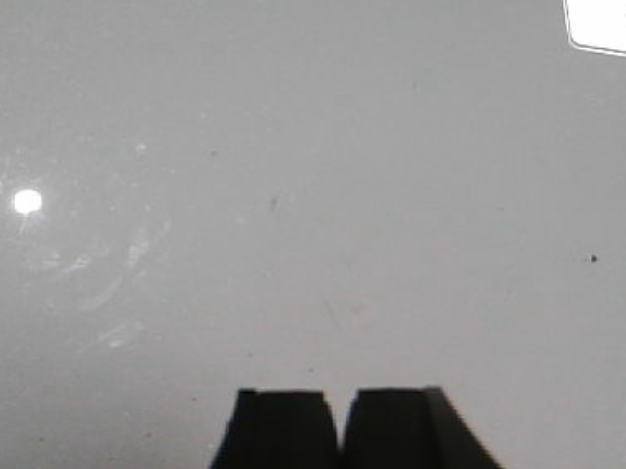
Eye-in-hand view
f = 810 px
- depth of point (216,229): 0.355 m
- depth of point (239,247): 0.353 m
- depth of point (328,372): 0.328 m
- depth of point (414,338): 0.341 m
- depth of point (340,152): 0.386 m
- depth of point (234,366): 0.325 m
